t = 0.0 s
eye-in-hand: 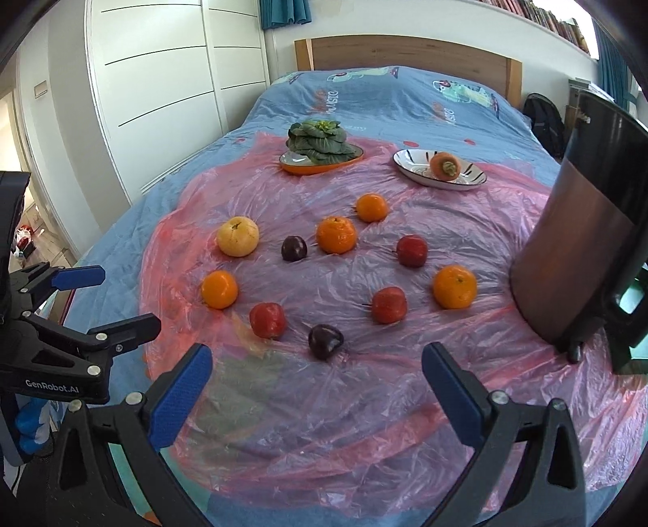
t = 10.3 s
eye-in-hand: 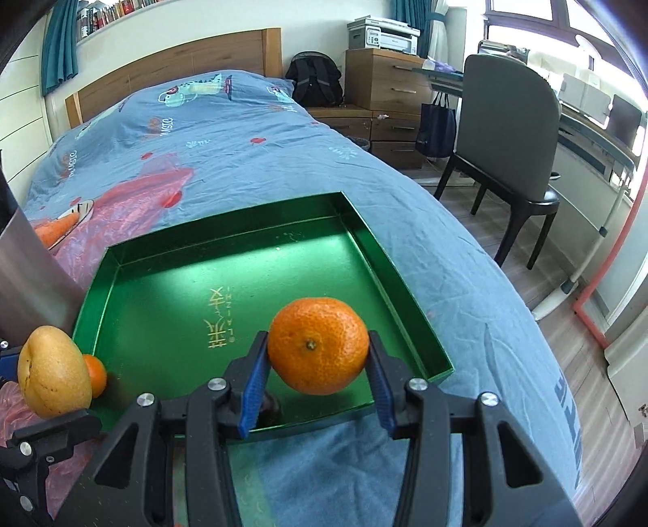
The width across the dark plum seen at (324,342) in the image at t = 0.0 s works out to 0.03 m.
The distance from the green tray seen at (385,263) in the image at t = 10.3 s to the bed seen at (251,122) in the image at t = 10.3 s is 0.77 m.
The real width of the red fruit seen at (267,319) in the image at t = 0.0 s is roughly 0.03 m.
